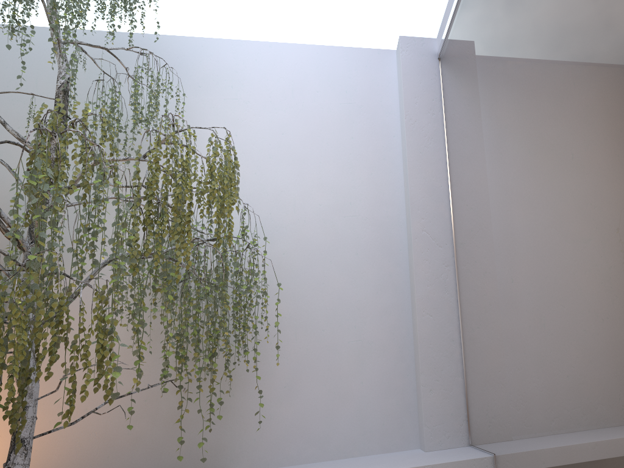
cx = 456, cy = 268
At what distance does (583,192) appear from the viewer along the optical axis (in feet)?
5.85

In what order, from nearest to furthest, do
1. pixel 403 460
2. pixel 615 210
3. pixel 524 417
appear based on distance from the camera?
pixel 615 210
pixel 524 417
pixel 403 460

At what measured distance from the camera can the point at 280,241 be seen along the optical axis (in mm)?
3462

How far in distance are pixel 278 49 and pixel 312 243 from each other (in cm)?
150

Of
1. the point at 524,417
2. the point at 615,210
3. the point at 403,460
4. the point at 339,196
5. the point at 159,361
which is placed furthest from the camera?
the point at 339,196

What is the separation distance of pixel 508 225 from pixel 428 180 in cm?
127

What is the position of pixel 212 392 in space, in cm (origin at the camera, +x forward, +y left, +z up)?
(293, 138, -71)

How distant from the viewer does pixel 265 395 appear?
127 inches

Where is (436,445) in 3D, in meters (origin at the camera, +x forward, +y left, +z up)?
(3.23, 0.10, -1.12)

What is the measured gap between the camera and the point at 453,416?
130 inches

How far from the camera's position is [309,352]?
335 centimetres

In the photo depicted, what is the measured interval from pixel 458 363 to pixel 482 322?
55cm

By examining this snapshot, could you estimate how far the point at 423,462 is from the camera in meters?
2.80

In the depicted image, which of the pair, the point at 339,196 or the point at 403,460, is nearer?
the point at 403,460

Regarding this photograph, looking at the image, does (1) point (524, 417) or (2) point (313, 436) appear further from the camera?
(2) point (313, 436)

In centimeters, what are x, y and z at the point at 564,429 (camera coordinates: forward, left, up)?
(197, -43, -62)

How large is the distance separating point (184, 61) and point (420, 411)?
115 inches

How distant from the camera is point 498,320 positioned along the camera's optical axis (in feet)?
8.83

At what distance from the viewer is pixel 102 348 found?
6.35 feet

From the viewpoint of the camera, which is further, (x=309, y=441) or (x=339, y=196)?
(x=339, y=196)

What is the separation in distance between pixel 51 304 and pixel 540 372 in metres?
1.81

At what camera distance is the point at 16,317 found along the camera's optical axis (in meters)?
1.59

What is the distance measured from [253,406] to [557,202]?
2330 mm
